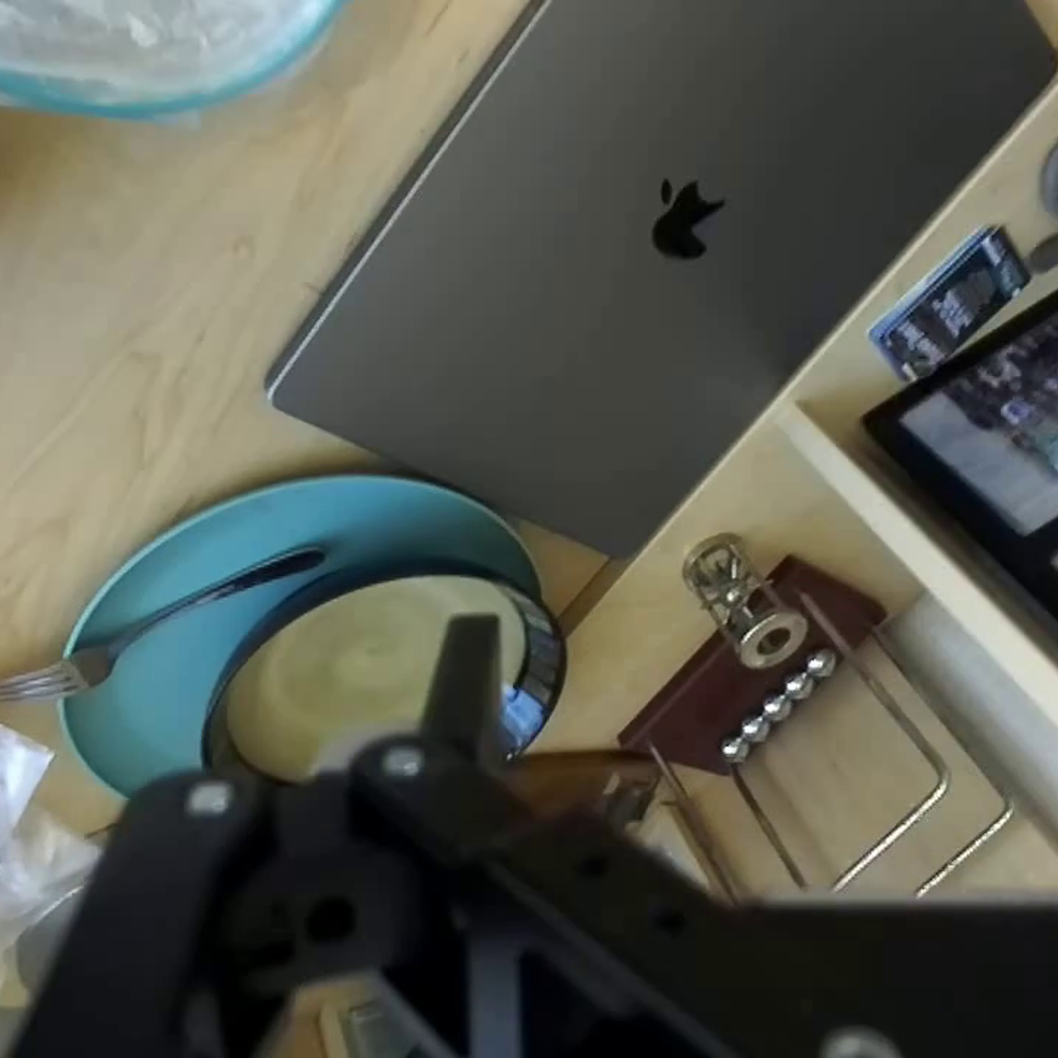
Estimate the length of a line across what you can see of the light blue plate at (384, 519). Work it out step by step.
Actual size ≈ 23.4 cm
Edge pixels: (60, 711), (472, 500)
Size in the image = √((472 - 60)² + (711 - 500)²) = 463 px
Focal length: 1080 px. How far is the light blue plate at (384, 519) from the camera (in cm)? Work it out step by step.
Depth = focal length · actual size / size in the image = 1080 · 23.4 / 463 = 54.6 cm
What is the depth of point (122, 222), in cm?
42.0
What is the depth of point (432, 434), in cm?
53.0
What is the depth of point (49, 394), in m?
0.452
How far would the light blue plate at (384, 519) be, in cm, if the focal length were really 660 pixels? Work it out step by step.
Depth = focal length · actual size / size in the image = 660 · 23.4 / 463 = 33.4 cm
